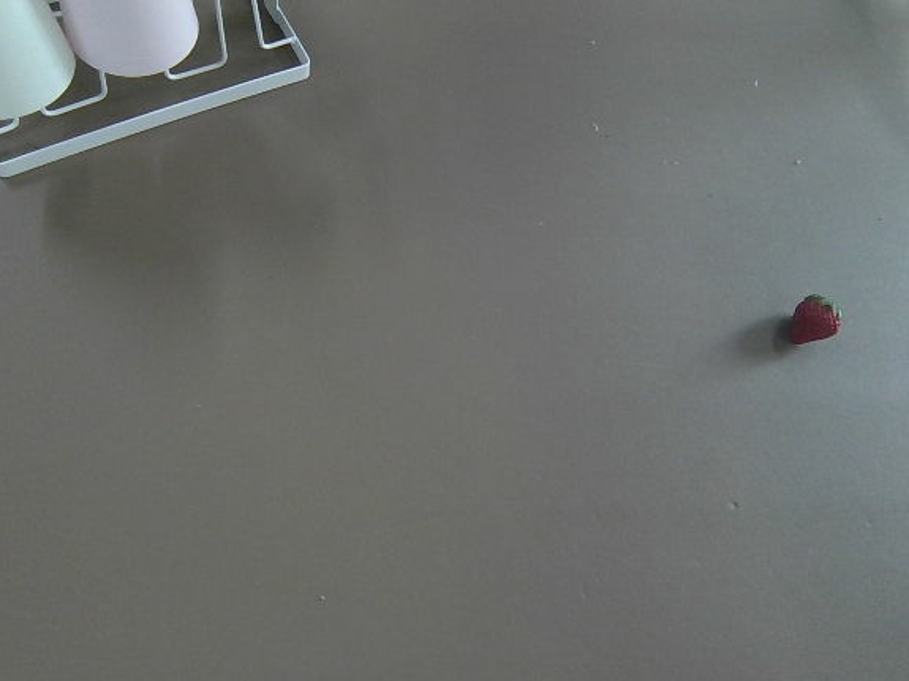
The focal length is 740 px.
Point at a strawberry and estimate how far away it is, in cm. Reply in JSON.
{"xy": [816, 318], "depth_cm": 52.4}
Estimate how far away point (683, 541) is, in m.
0.480
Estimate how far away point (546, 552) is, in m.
0.462
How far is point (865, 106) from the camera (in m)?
0.642
